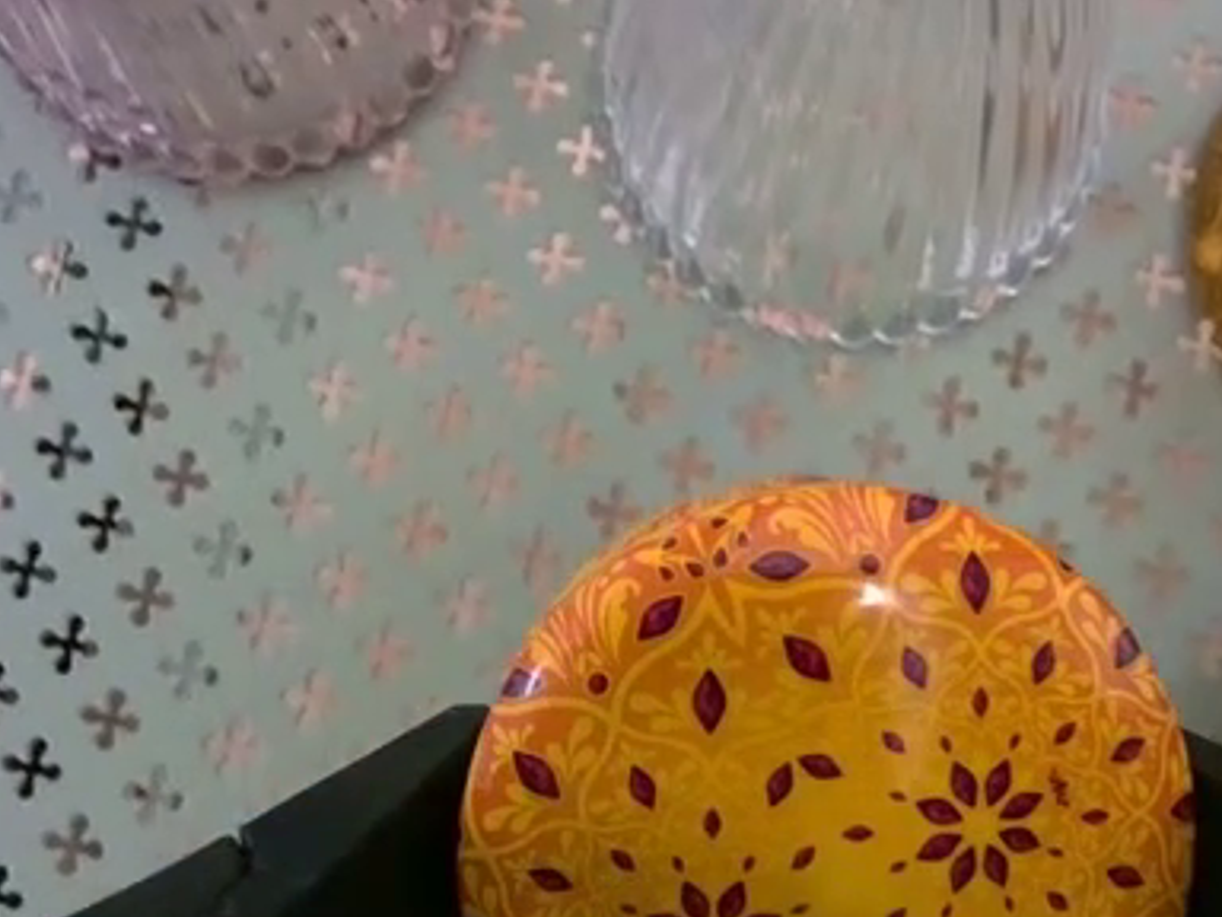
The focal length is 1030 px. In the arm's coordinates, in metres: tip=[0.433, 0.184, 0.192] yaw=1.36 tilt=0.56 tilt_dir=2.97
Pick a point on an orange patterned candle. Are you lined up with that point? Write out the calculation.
Orange patterned candle: pixel (832, 800)
Spot straight below the gripper: (804, 748)
Offset right in the image ≈ 0.000 m
Offset up in the image ≈ -0.005 m
Image right, in the arm's axes = (cos(yaw), sin(yaw)) = (cos(1.36), sin(1.36)) = (0.209, 0.978)
Image up, in the arm's axes = (-sin(yaw), cos(yaw)) = (-0.978, 0.209)
Move = offset right × image right + offset up × image up = 0.000 × (0.209, 0.978) + (-0.005) × (-0.978, 0.209) = (0.005, -0.001) m
Target = tip + move = (0.433, 0.184) + (0.005, -0.001) = (0.438, 0.183) m
Distance to move = √(0.005² + (-0.001)²) = 0.005 m
Lined up (within 0.02 m)? 0.005 < 0.02, so yes
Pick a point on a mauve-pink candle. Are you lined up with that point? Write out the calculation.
Mauve-pink candle: pixel (227, 65)
Spot straight below the gripper: (804, 748)
Offset right in the image ≈ -0.072 m
Offset up in the image ≈ 0.086 m
Image right, in the arm's axes = (cos(yaw), sin(yaw)) = (cos(1.36), sin(1.36)) = (0.209, 0.978)
Image up, in the arm's axes = (-sin(yaw), cos(yaw)) = (-0.978, 0.209)
Move = offset right × image right + offset up × image up = -0.072 × (0.209, 0.978) + 0.086 × (-0.978, 0.209) = (-0.099, -0.052) m
Target = tip + move = (0.433, 0.184) + (-0.099, -0.052) = (0.334, 0.132) m
Distance to move = √((-0.099)² + (-0.052)²) = 0.112 m
Lined up (within 0.02 m)? 0.112 ≥ 0.02, so no
